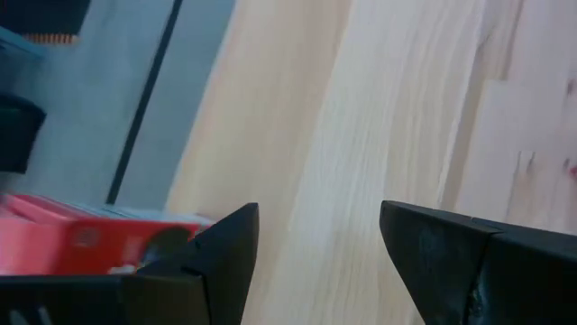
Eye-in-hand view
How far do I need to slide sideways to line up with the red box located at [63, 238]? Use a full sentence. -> The side offset from the fingertips to the red box works out to 0.091 m to the left.
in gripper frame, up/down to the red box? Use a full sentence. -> In the end effector frame, the vertical misalignment between the approach axis and the red box is 0.004 m down.
